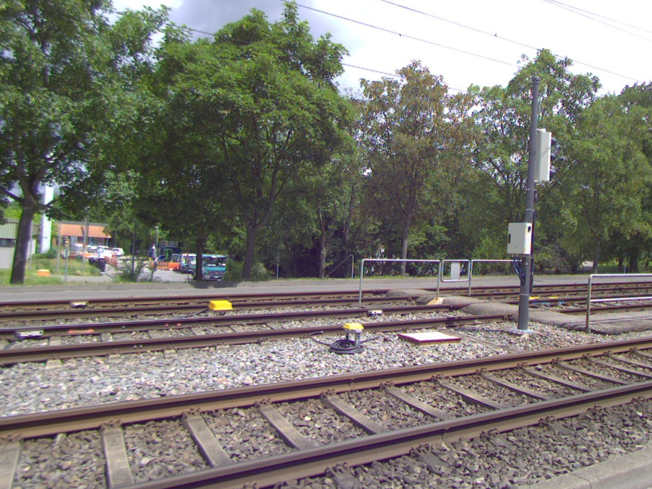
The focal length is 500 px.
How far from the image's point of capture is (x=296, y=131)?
57.5ft

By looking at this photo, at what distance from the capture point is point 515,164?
21.7m

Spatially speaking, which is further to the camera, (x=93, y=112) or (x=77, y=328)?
(x=93, y=112)

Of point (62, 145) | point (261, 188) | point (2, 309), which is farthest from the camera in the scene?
point (261, 188)

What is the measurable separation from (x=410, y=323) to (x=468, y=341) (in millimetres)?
1468

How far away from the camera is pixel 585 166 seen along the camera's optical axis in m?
28.3

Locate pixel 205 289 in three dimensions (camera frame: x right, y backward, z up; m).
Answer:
(-3.39, -14.53, -1.24)

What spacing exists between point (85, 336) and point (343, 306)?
4451mm

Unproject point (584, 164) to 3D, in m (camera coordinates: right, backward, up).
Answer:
(12.78, -23.95, 3.80)

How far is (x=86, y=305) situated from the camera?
1037 cm

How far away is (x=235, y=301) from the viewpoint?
10.6m

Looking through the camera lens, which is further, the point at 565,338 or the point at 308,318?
the point at 308,318

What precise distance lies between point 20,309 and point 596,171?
1137 inches

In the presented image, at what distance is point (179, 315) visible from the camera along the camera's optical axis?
9423 mm

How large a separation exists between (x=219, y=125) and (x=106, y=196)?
430cm

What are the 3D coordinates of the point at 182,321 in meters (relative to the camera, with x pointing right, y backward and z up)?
(-2.33, -8.43, -1.21)

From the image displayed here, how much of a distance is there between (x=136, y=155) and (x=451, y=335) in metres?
13.7

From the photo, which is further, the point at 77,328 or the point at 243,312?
the point at 243,312

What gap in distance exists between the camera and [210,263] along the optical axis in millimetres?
49011

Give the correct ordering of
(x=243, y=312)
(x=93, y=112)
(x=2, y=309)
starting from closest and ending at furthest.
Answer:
(x=243, y=312) < (x=2, y=309) < (x=93, y=112)

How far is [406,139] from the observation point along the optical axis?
60.2 ft

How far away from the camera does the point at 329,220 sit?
109ft

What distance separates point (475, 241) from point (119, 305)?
133ft
